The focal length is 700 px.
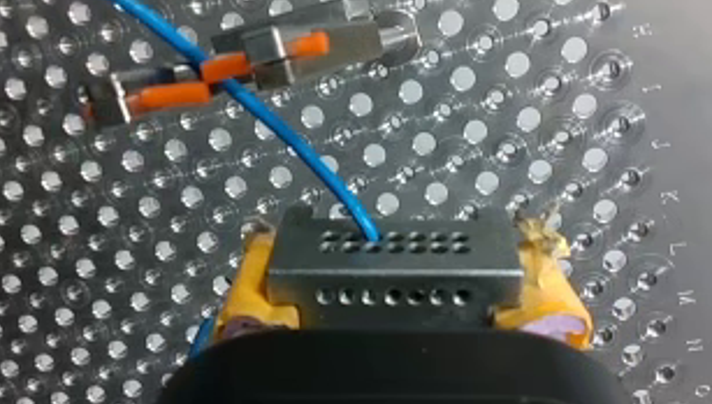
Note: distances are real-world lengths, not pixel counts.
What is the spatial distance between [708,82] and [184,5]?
212mm

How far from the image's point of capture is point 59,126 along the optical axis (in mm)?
327

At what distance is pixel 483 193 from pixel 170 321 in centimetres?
16.2

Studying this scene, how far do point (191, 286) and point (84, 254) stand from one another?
0.054 m

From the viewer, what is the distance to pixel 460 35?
10.93 inches

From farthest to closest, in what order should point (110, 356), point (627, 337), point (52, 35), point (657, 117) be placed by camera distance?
point (110, 356) → point (52, 35) → point (627, 337) → point (657, 117)

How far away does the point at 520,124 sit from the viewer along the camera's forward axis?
0.279m

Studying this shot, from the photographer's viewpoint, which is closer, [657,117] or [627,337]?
[657,117]

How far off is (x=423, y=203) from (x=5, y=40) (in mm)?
196

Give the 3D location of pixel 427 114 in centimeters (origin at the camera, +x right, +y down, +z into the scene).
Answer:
(3.0, -3.6, 28.8)

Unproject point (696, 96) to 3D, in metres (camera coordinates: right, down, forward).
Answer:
(0.130, -0.040, 0.262)

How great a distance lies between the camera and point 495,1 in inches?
10.71

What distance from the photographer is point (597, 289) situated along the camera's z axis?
289mm

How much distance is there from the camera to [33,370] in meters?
0.361

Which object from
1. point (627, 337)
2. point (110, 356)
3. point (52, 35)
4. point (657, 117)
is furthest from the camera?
point (110, 356)

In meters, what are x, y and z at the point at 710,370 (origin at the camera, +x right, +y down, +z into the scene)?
(0.149, 0.071, 0.284)

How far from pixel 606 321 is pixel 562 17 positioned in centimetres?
12.6

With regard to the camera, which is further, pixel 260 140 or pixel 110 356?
pixel 110 356

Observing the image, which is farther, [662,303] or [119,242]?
[119,242]

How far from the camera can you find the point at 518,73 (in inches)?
10.83

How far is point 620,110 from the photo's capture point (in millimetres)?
270

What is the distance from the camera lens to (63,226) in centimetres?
33.9
